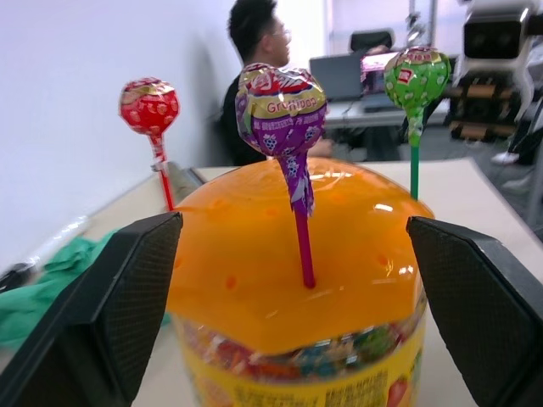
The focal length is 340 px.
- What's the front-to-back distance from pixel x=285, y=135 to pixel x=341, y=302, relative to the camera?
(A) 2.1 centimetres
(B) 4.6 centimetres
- A
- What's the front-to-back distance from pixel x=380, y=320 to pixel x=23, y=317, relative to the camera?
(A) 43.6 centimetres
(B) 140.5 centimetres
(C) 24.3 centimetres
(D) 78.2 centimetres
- C
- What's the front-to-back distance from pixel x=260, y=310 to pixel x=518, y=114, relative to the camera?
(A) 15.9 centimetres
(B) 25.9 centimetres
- A
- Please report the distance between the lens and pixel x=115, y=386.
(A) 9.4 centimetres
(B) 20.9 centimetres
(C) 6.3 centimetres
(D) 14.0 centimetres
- C
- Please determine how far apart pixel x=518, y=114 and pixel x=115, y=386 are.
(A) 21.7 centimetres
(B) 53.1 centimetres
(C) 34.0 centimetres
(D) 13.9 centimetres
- C
